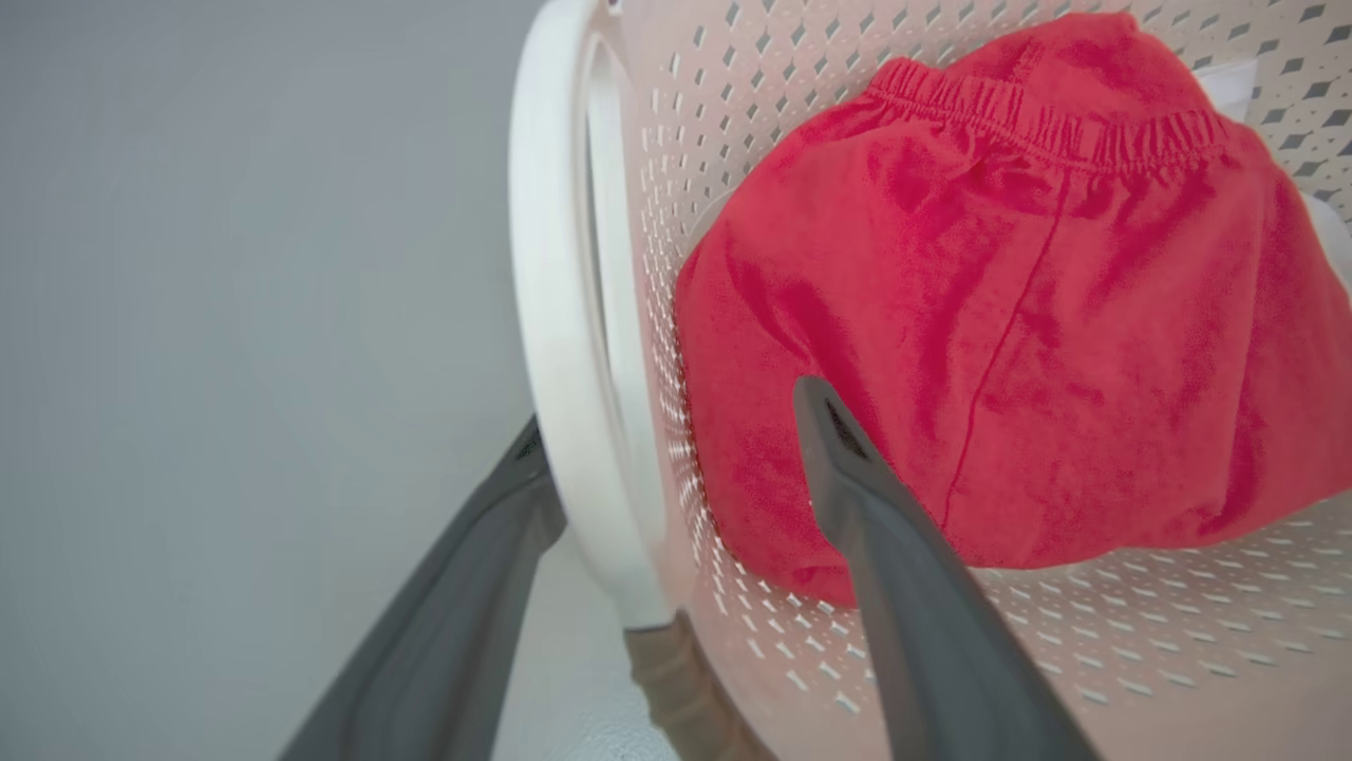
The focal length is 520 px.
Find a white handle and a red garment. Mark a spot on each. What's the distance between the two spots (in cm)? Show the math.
White handle: pixel (603, 450), depth ~ 6.8 cm
Red garment: pixel (1011, 249), depth ~ 16.0 cm
Gap across the image ~ 12.5 cm
Depth gap = 16.0 - 6.8 = 9.2 cm
Distance = sqrt(gap across the image**2 + depth gap**2) = sqrt(12.5**2 + 9.2**2) = 15.5 cm
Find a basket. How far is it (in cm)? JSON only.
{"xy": [1189, 643], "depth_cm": 13.3}
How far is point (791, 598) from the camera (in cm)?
17.2
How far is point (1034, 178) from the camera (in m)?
0.164
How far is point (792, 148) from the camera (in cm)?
18.1
